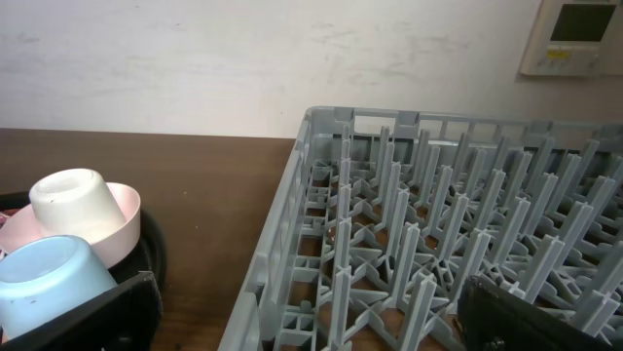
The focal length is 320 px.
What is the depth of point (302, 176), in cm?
36.0
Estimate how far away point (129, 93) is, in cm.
59.6
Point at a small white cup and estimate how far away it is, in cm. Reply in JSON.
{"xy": [76, 210], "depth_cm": 28.8}
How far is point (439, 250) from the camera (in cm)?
32.3
